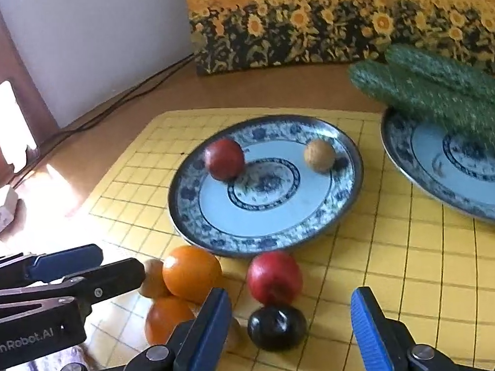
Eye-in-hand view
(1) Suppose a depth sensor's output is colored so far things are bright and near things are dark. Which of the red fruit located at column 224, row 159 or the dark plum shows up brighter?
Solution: The red fruit.
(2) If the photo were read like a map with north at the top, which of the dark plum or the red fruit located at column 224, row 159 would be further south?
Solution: The dark plum.
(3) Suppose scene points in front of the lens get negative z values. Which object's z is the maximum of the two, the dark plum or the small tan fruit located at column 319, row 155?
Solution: The dark plum.
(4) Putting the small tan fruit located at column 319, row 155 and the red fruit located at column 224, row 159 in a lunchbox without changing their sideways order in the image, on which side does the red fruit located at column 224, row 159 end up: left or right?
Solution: Left.
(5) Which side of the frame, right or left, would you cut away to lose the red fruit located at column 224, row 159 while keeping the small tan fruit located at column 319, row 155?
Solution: Left.
